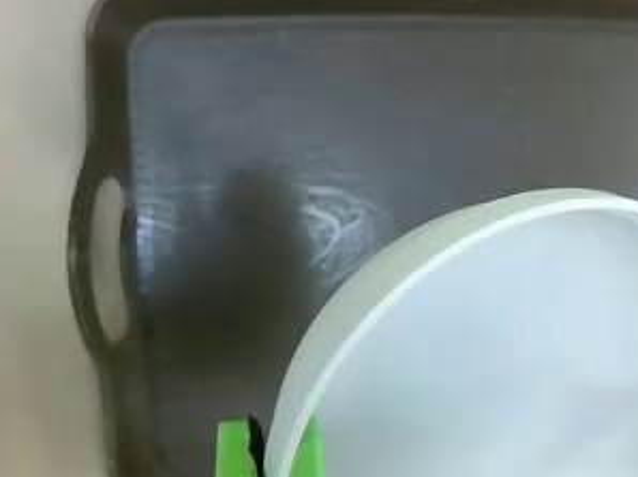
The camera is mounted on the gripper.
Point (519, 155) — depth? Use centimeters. Close to 42.1 centimeters.
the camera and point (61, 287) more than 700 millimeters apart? no
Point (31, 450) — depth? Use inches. Its depth is about 15.4 inches.
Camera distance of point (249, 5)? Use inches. Roughly 15.5 inches.
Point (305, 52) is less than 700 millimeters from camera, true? yes
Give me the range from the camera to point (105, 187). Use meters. Its depth is about 0.381 meters.
